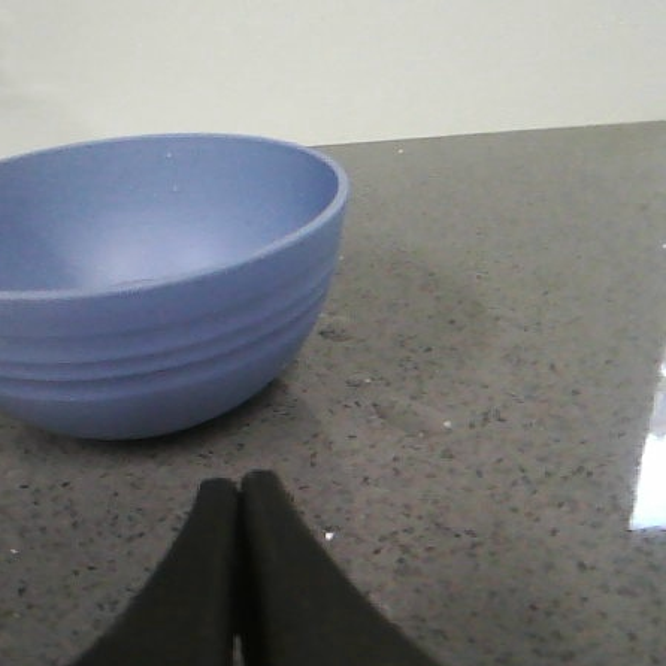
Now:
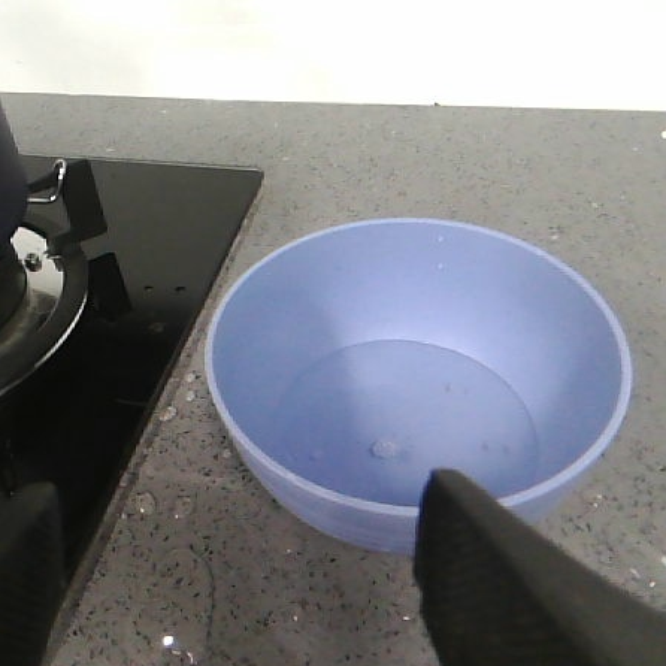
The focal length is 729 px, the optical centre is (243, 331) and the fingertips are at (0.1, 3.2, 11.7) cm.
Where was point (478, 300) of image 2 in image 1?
[214, 205]
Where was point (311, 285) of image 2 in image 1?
[26, 211]
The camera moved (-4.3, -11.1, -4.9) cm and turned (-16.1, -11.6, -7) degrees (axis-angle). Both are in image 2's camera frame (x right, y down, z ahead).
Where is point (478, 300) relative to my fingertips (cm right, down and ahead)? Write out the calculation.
Match in image 1: (214, 205)
Lens distortion: small
Without the rotation = (214, 205) rotated by (16.1, 11.6, 7) degrees = (399, -21)
Shift in y = -21 − 300 = -321 px
Pixels from centre = -21 − 331 = -352 px
Depth = (focal length × move down − pixels from centre × move ahead) ÷ shift = (729 × (-11.1) − (-352) × (-4.9)) ÷ (-321) = (-8091.9 − 1724.8) ÷ (-321) = -9816.7 ÷ (-321) = 30.6 cm
Right of the camera = (x − centre x) × depth ÷ focal length = (478 − 243) × 30.6 ÷ 729 = 9.9 cm
Down from the camera = (y − centre y) × depth ÷ focal length = (300 − 331) × 30.6 ÷ 729 = -1.3 cm
Offset = (right, down, depth) − fingertips = (9.9, -1.3, 30.6) − (0.1, 3.2, 11.7) = (9.8, -4.5, 18.9) cm
Between the fingers? no
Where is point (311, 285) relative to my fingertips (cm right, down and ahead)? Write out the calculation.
Match in image 1: (26, 211)
Lens distortion: small
Without the rotation = (26, 211) rotated by (16.1, 11.6, 7) degrees = (197, -26)
Shift in y = -26 − 285 = -311 px
Pixels from centre = -26 − 331 = -357 px
Depth = (focal length × move down − pixels from centre × move ahead) ÷ shift = (729 × (-11.1) − (-357) × (-4.9)) ÷ (-311) = (-8091.9 − 1749.3) ÷ (-311) = -9841.2 ÷ (-311) = 31.6 cm
Right of the camera = (x − centre x) × depth ÷ focal length = (311 − 243) × 31.6 ÷ 729 = 2.9 cm
Down from the camera = (y − centre y) × depth ÷ focal length = (285 − 331) × 31.6 ÷ 729 = -2.0 cm
Offset = (right, down, depth) − fingertips = (2.9, -2.0, 31.6) − (0.1, 3.2, 11.7) = (2.8, -5.2, 19.9) cm
Between the fingers? no
